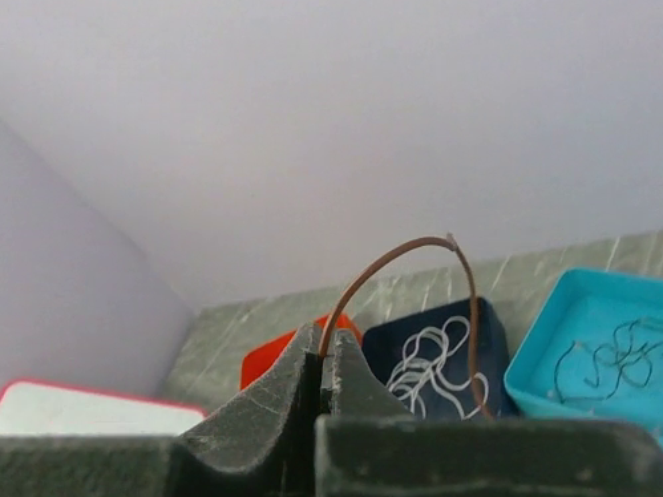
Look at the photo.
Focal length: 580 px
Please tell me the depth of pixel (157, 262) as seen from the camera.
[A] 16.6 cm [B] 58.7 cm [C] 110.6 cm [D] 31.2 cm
[C]
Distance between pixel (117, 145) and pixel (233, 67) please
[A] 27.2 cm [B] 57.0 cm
[A]
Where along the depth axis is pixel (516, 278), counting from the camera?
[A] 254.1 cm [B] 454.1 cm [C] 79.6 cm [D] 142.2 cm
[C]
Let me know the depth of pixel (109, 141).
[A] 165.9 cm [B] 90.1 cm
[B]
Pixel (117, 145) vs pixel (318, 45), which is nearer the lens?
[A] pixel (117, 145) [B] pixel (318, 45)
[B]
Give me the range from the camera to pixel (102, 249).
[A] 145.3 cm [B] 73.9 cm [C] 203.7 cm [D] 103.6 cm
[D]
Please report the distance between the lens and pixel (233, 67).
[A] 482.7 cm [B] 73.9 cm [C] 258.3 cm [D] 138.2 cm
[B]
